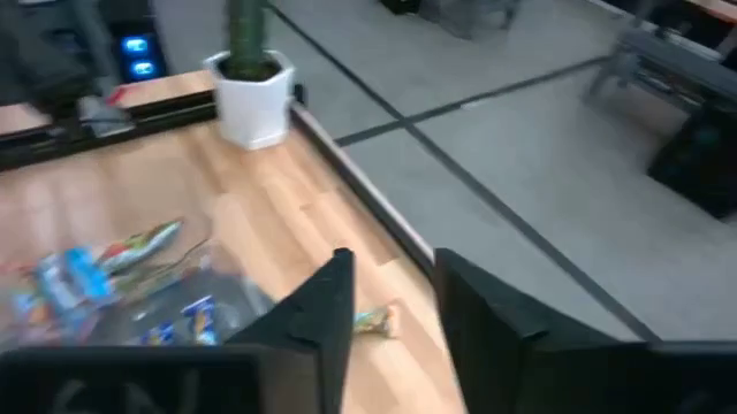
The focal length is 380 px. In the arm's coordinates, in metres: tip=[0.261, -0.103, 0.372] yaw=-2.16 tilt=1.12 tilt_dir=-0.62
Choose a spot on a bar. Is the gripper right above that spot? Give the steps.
Bar: at (374, 322)
Where the gripper would land: below the picture
Offset right in the picture: about 0.030 m
Offset up in the picture: about 0.162 m
Picture right, in the arm's axes = (cos(yaw), sin(yaw)) = (cos(-2.16), sin(-2.16)) = (-0.556, -0.831)
Picture up, in the arm's axes = (-sin(yaw), cos(yaw)) = (0.831, -0.556)
Move = offset right * picture right + offset up * picture up = 0.030 * (-0.556, -0.831) + 0.162 * (0.831, -0.556) = (0.118, -0.115) m
Target = tip + move = (0.261, -0.103) + (0.118, -0.115) = (0.379, -0.218) m
Distance to move = sqrt(0.118^2 + (-0.115)^2) = 0.165 m
Lined up (within 0.02 m)? 0.165 >= 0.02, so no
